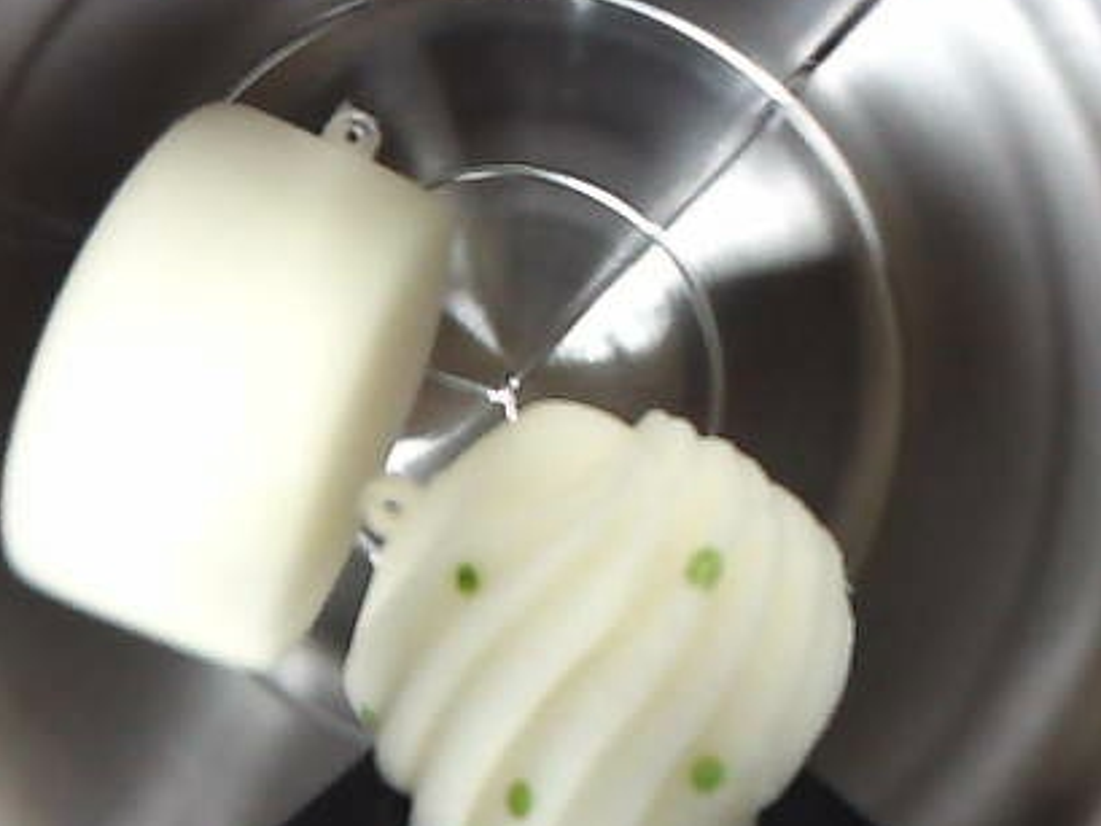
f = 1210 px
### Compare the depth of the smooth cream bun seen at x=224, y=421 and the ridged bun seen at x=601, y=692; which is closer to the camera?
the ridged bun

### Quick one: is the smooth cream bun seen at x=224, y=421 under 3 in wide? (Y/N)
Y

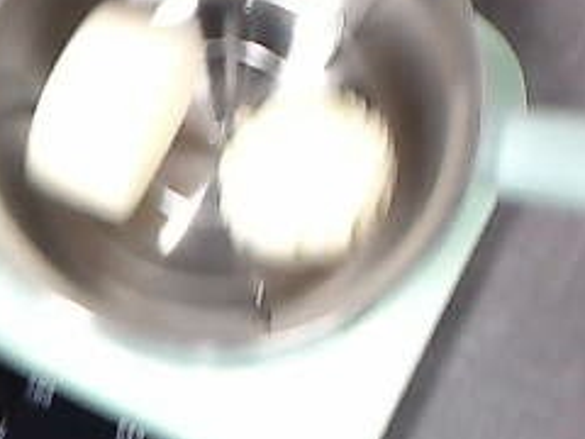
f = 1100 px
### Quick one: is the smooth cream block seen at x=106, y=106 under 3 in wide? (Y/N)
Y

